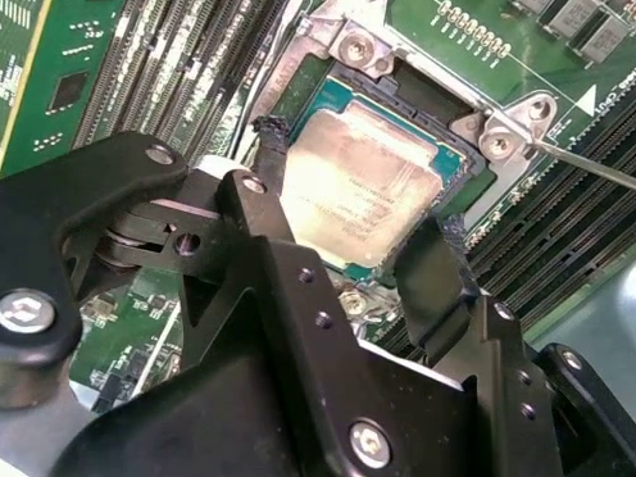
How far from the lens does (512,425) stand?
0.265 feet

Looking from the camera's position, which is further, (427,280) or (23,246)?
(427,280)

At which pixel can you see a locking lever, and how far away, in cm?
(623, 176), 10.8 cm

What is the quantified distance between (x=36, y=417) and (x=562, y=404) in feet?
0.326

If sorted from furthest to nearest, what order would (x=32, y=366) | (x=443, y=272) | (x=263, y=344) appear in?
(x=443, y=272) → (x=263, y=344) → (x=32, y=366)

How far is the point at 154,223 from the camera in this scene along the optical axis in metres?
0.103

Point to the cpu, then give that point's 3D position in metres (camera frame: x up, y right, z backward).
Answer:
(360, 186), at (0.015, 0.012, -0.144)

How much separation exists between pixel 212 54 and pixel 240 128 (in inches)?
0.84

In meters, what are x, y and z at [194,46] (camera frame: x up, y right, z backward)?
(0.049, -0.032, -0.130)

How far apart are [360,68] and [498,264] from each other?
7.9 cm

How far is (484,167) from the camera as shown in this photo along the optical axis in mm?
144

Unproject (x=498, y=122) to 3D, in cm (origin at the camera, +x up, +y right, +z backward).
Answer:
(3.1, 4.8, -13.5)

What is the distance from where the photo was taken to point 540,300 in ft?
0.567

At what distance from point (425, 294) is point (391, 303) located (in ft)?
0.139

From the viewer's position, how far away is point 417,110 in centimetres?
13.7

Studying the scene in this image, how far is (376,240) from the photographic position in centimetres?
15.5

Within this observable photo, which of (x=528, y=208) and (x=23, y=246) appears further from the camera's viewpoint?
(x=528, y=208)

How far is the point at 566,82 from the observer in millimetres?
133

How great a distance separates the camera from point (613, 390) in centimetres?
15.2
